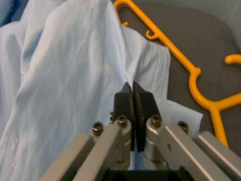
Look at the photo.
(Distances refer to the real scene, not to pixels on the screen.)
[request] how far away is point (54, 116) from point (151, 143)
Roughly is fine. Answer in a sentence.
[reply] A string stretched from point (151, 143) to point (54, 116) would measure 4 inches.
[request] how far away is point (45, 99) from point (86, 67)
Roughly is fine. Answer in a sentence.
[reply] A string stretched from point (86, 67) to point (45, 99) would measure 2 inches.
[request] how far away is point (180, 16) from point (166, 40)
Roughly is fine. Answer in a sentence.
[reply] A string stretched from point (166, 40) to point (180, 16) would measure 3 inches.
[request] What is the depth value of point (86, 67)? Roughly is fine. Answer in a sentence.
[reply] Along the camera's viewing axis, point (86, 67) is 6 inches out.
